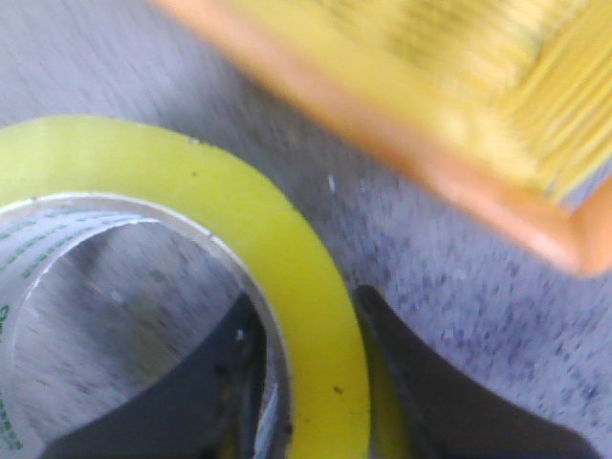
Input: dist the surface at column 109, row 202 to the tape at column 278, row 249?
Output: 0.032m
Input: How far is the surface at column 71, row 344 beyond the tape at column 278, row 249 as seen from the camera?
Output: 0.092m
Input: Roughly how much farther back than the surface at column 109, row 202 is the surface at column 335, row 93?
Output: 0.027m
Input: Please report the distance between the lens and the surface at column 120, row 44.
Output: 0.185m
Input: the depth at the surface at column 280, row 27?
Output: 0.118m
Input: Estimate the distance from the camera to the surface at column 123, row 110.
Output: 0.182m
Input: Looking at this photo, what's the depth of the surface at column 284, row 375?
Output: 0.088m
